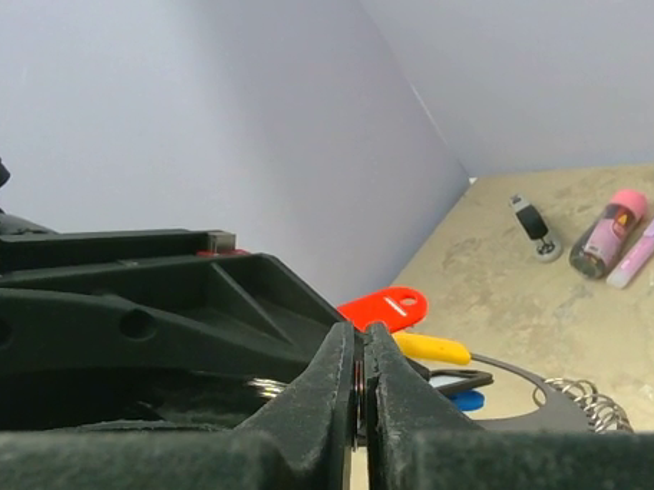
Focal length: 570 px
estimated 3D distance, the keys located at (383,307) to the spot at (410,174): 0.85 m
the keys located at (383,307) z distance from camera: 0.19 m
the spot at (336,217) depth: 0.94 m
the spot at (145,65) range from camera: 0.78 m
sensor-to-spot at (386,214) distance: 0.99 m
